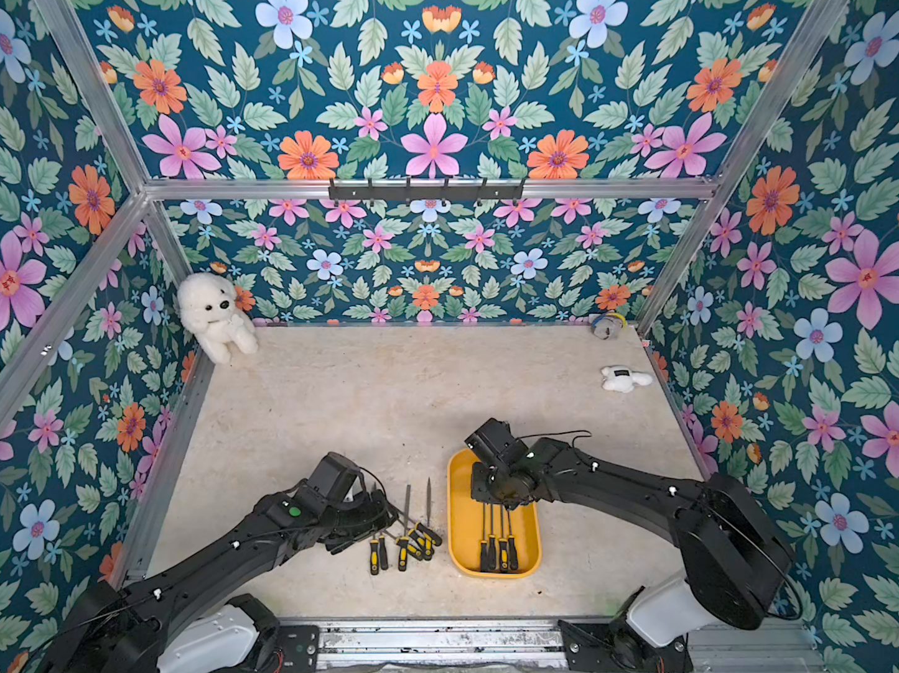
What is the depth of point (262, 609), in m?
0.682
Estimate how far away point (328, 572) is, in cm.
83.5
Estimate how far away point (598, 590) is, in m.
0.816
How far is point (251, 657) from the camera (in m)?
0.651
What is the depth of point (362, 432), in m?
1.024
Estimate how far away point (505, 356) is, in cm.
117.8
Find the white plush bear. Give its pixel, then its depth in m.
(219, 327), 1.088 m
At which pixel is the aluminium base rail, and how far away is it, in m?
(528, 669), 0.735 m
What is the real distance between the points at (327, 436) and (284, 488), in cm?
14.6
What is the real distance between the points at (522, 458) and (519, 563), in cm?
29.8
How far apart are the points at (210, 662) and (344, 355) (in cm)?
72.6
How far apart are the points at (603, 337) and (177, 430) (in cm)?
108.7
